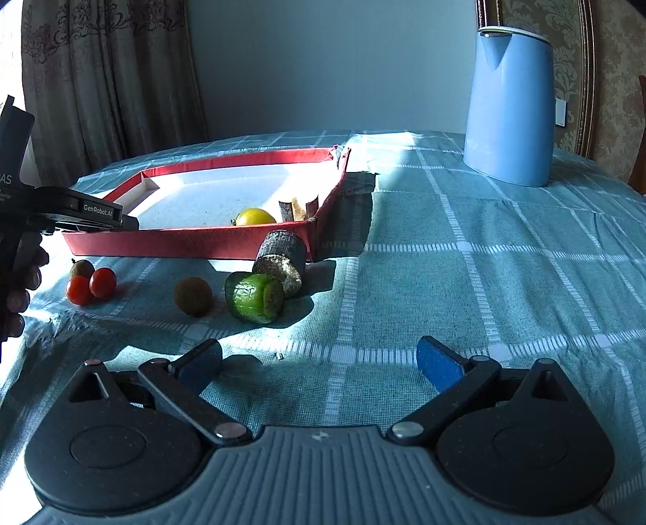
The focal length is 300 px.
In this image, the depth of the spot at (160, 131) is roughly 1110 mm.
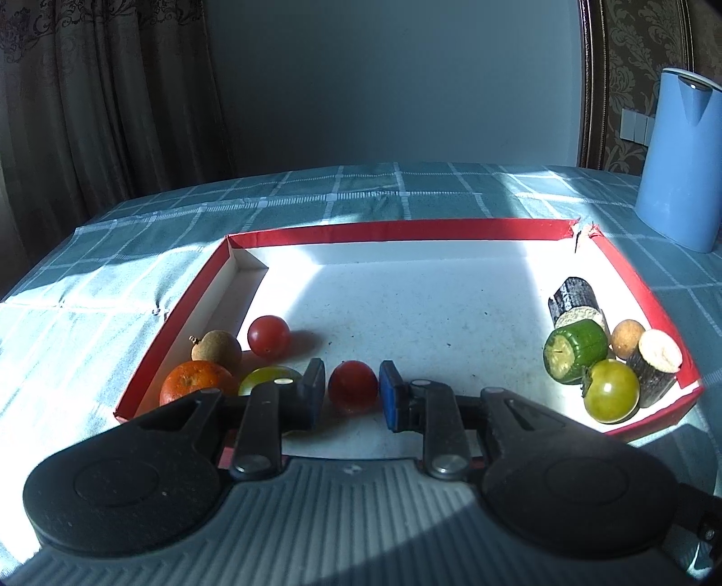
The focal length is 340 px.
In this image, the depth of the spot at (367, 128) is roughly 1006 mm.
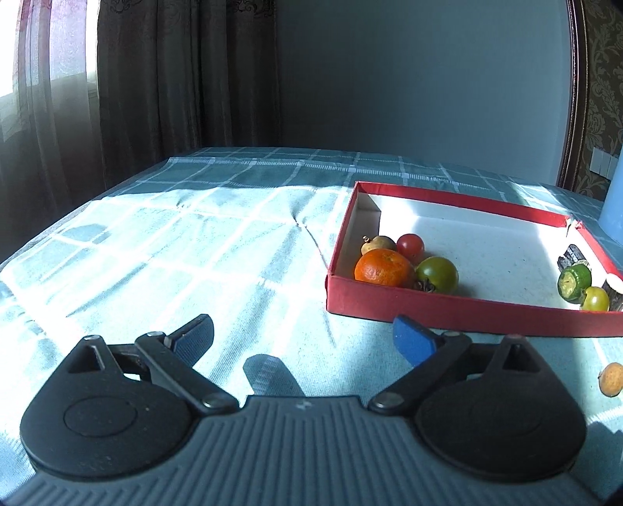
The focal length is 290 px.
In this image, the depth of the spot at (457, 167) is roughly 554 mm.
